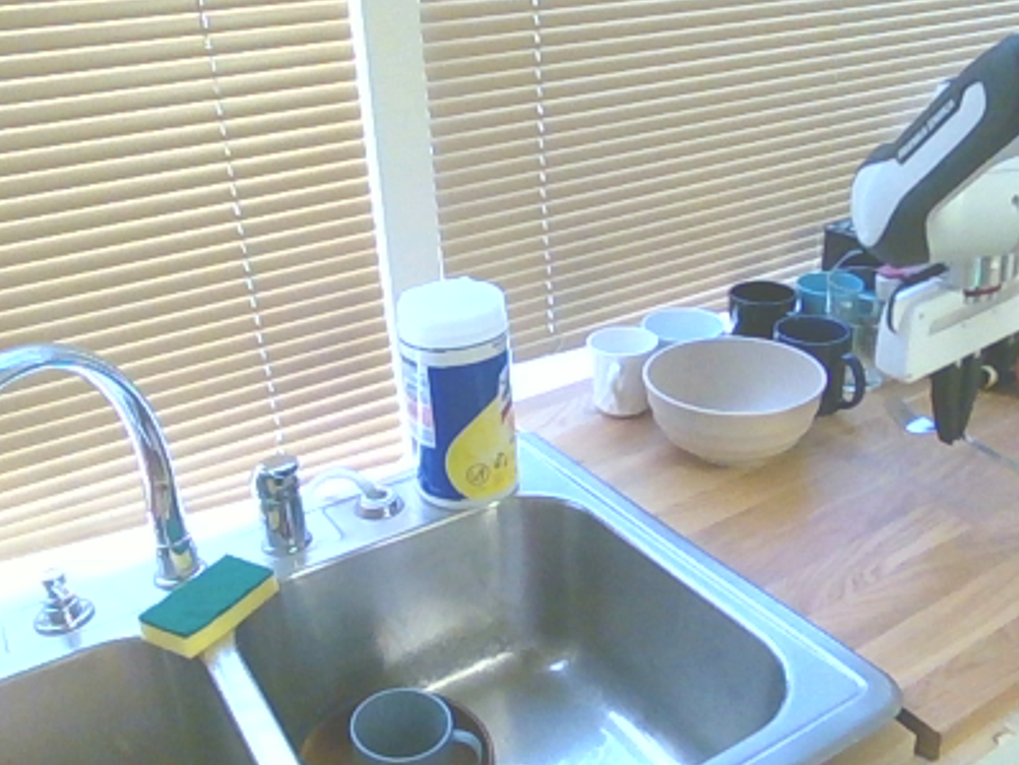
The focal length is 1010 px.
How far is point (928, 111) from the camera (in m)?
0.69
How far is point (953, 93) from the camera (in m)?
0.66
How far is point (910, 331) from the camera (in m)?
0.87
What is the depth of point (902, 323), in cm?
86.4
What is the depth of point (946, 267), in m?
0.87
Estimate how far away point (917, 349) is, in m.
0.88
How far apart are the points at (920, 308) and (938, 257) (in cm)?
10.1
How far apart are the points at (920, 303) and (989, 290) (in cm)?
7.3
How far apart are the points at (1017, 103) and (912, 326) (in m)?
0.30
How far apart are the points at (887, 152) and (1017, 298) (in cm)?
28.3
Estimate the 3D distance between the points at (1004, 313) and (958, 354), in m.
0.06
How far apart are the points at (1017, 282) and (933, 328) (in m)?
0.11
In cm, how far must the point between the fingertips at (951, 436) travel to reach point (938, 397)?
4.9
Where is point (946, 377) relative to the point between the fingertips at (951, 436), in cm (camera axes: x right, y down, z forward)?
-2.4, -5.8, -4.4
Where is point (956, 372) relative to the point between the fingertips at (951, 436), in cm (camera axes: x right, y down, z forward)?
-1.6, -6.3, -4.6
